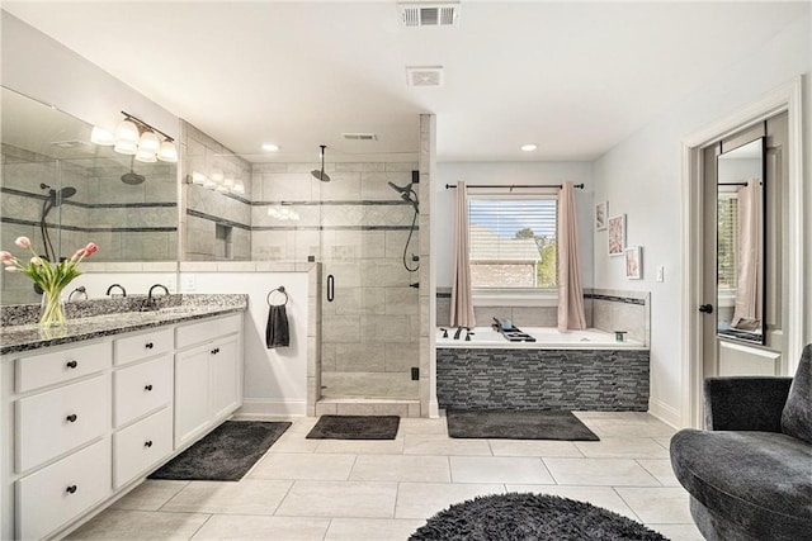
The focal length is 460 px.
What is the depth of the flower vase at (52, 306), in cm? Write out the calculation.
Endpoints: (52, 290), (52, 326)
True span: about 18.4 cm
Span in the image = 326 - 290 = 36 px
Depth = focal length * true span / span in the image = 460 * 18.4 / 36 = 235.1 cm
